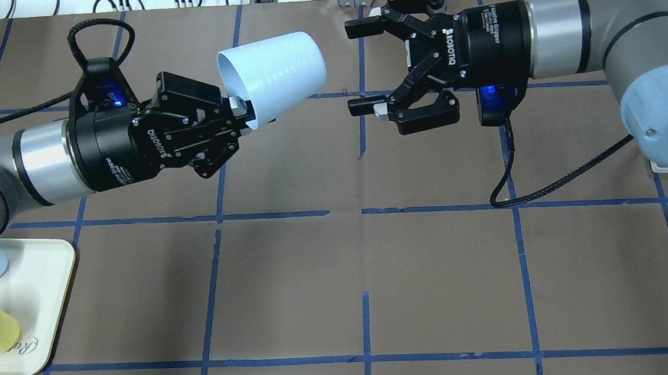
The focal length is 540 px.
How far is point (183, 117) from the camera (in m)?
0.50
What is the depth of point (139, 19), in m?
1.09
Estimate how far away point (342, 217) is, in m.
0.88
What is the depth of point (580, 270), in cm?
82.7
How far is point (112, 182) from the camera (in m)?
0.51
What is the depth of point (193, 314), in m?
0.83
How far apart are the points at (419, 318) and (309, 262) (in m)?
0.20
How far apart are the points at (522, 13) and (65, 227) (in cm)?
78.9
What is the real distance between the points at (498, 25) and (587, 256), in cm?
48.6
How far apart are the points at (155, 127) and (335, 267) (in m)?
0.41
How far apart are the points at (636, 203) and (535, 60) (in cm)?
49.6
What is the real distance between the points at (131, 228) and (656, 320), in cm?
83.7
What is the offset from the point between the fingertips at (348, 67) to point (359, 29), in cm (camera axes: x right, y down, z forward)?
1.1, -4.3, 1.1
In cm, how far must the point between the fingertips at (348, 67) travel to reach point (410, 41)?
6.6
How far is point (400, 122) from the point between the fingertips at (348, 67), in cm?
8.8
